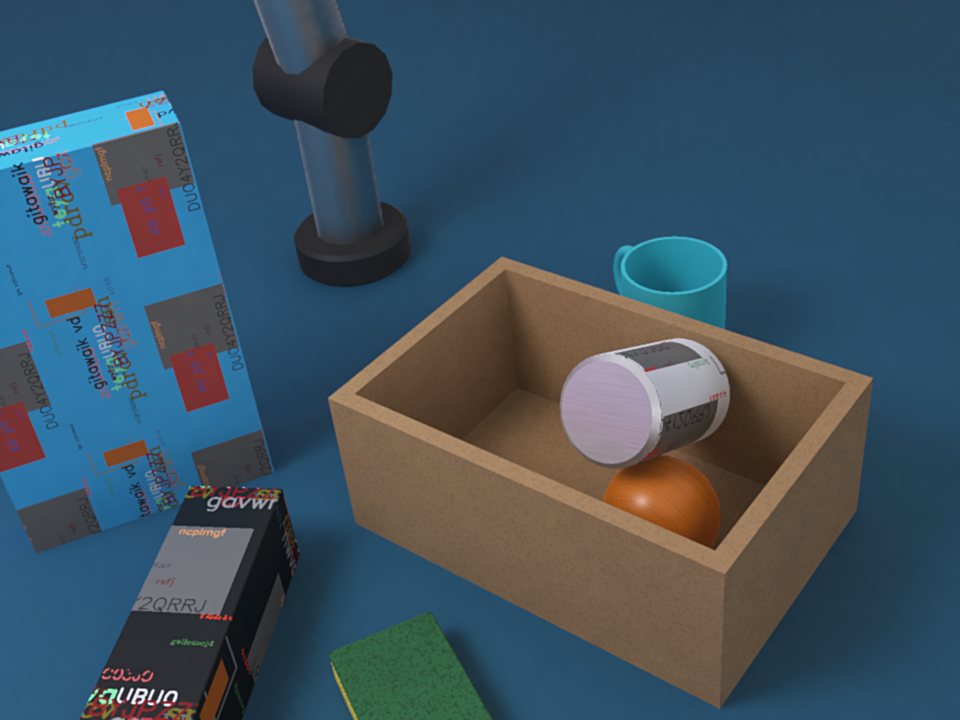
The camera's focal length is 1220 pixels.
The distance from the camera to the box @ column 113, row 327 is 83.2 cm.
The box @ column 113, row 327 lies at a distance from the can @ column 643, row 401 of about 36.2 cm.
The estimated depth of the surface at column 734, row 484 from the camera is 89.2 cm.
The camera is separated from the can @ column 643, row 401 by 75.9 cm.
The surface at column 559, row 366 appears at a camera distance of 95.8 cm.
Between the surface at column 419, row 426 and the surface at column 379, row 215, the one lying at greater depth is the surface at column 379, row 215.
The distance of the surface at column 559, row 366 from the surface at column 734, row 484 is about 16.4 cm.
